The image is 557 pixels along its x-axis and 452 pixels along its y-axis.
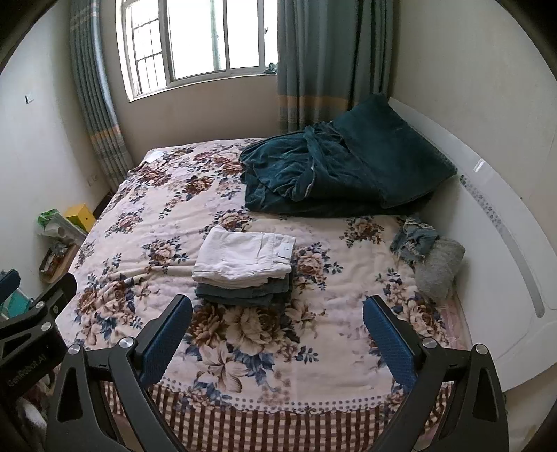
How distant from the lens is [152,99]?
138.5cm

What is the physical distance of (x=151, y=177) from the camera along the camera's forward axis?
3.994 feet

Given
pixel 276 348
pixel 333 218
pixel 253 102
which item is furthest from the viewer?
pixel 253 102

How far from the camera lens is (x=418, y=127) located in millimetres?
937

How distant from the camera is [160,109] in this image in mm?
1469

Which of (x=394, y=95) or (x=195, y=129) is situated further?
(x=195, y=129)

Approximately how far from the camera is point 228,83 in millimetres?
1356

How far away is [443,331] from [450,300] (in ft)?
0.495

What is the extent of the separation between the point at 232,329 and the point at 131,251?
59.5 cm

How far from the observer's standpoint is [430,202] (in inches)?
35.47

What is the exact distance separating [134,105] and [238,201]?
1598mm

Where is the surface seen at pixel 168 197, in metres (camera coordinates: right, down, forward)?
(-0.586, -0.215, 1.052)

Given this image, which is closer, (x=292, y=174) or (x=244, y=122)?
(x=292, y=174)

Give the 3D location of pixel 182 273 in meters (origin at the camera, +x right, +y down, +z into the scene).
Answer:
(-0.348, 0.134, 0.734)

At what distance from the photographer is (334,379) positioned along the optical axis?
0.500 metres

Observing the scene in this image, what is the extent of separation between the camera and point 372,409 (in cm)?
42.0

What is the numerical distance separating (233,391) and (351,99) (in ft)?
6.123

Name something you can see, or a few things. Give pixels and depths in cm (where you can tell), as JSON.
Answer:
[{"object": "white headboard", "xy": [505, 243]}, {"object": "dark teal blanket", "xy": [334, 170], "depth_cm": 89.8}, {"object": "grey cloth", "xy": [439, 271], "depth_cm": 61.5}]
